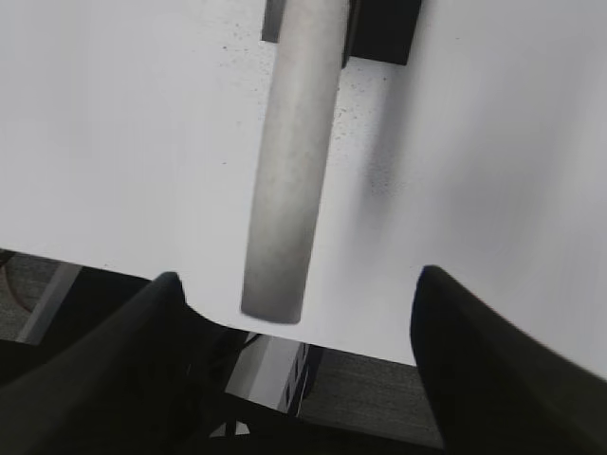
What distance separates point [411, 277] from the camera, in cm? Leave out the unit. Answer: 29.2
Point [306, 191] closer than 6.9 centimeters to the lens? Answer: no
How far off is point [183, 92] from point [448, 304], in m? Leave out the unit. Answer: 0.215
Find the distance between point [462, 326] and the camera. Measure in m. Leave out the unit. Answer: 0.090
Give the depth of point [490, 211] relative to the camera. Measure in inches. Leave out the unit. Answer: 10.7
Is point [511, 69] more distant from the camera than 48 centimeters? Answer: no
